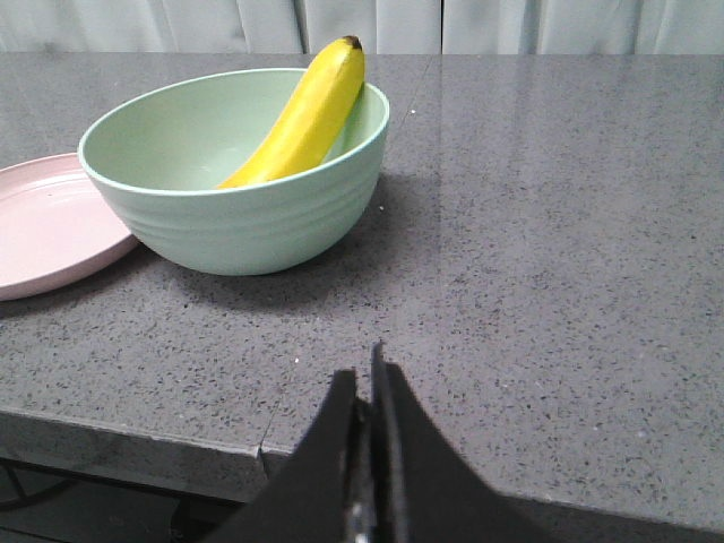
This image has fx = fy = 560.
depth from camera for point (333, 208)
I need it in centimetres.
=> 32.4 cm
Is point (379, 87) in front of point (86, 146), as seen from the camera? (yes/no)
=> No
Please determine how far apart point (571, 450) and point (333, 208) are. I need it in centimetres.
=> 17.6 cm
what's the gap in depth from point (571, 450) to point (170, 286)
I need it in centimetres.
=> 12.2 cm
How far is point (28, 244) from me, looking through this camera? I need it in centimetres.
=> 43.4 cm
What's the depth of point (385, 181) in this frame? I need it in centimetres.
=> 48.2 cm
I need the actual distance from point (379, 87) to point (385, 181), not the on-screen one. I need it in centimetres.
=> 23.3 cm
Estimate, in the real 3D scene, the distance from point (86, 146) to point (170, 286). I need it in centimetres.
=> 10.3 cm
